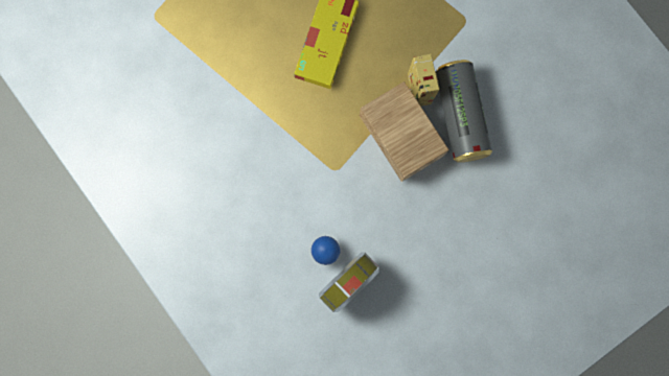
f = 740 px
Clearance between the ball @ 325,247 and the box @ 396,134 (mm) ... 123
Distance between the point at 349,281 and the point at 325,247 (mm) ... 71
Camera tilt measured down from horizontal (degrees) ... 83
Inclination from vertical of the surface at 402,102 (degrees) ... 90
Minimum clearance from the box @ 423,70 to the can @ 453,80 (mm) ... 11
